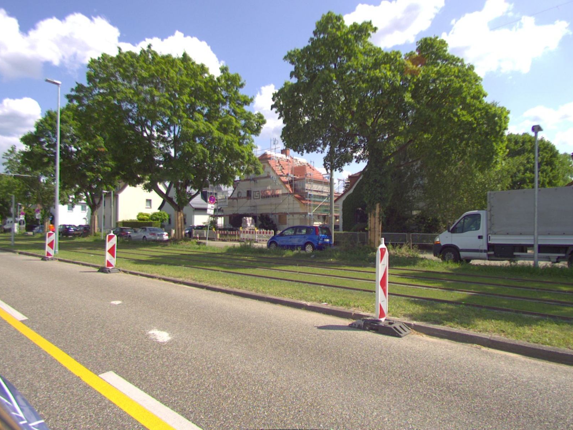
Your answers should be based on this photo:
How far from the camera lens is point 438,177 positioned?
70.9 ft

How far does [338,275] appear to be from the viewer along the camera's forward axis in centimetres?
1089

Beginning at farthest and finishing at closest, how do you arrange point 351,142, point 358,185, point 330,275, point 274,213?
point 274,213 > point 358,185 > point 351,142 > point 330,275

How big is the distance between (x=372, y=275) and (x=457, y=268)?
334cm

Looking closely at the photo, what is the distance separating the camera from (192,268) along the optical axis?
12799mm

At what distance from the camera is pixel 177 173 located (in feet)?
80.5

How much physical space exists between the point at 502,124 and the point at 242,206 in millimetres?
32973

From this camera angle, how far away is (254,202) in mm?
40365

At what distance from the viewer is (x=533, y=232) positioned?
40.0 ft

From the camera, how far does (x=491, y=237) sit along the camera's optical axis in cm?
1304

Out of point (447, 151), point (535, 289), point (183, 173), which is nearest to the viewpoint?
point (535, 289)

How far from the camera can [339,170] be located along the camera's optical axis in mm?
19590

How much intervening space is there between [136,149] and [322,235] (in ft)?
49.9

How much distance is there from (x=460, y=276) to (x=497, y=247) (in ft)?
11.0

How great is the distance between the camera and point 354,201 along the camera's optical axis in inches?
1286

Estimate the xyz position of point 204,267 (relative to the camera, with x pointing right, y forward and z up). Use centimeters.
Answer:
(-307, 1338, -189)

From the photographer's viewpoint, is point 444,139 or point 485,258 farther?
point 444,139

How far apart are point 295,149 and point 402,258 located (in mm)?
7817

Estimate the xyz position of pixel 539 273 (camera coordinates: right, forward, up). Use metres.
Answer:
(7.56, 10.58, -1.69)

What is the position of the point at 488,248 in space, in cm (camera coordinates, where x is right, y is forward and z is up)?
(749, 1318, -121)

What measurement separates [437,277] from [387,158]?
7.60m

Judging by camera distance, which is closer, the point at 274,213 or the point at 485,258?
the point at 485,258

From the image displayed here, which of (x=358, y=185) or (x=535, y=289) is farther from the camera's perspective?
(x=358, y=185)
